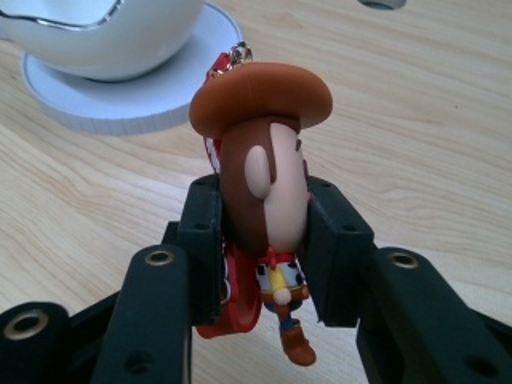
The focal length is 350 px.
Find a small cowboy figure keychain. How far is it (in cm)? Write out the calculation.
Position in the image: (261, 100)
Opposite edges: (247, 330), (264, 63)
Span in pixels = √((264 - 247)² + (330 - 63)²) = 268 px
Physical span ≈ 6.6 cm
Depth = focal length · physical span / span in pixels = 350 · 6.6 / 268 = 8.6 cm
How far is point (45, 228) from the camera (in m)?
0.195
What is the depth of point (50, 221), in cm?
19.7
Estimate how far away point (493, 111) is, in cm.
24.8
